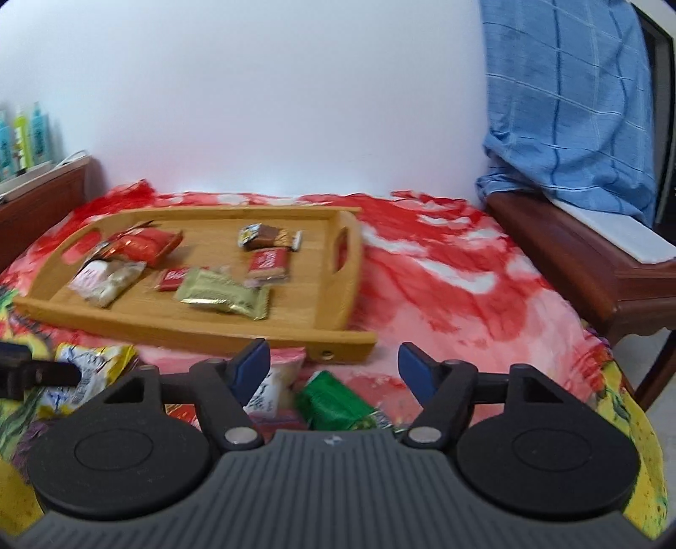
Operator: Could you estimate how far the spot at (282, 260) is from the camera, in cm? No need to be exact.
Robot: I'd estimate 30 centimetres.
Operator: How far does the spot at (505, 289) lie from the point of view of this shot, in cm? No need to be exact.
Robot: Depth: 31 centimetres.
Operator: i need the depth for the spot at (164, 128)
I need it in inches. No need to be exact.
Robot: Somewhere near 23 inches.
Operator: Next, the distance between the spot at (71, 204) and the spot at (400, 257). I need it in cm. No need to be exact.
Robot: roughly 74 centimetres
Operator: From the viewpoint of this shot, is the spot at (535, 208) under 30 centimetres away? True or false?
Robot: false
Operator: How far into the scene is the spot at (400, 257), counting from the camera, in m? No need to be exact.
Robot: I'd say 0.35 metres.
